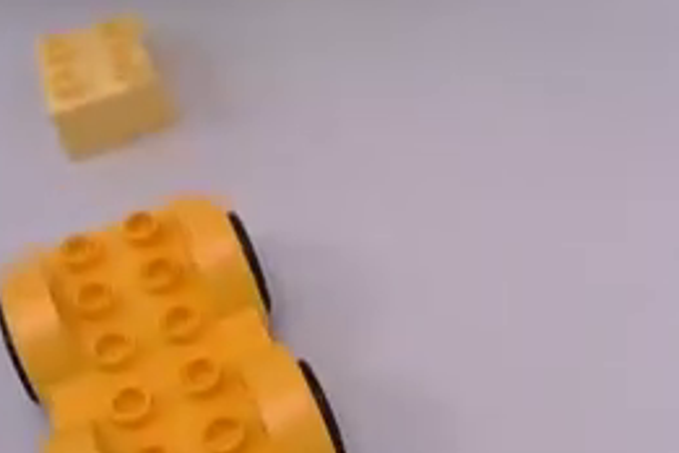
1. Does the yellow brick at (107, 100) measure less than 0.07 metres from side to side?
yes
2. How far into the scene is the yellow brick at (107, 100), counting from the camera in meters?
0.288 metres
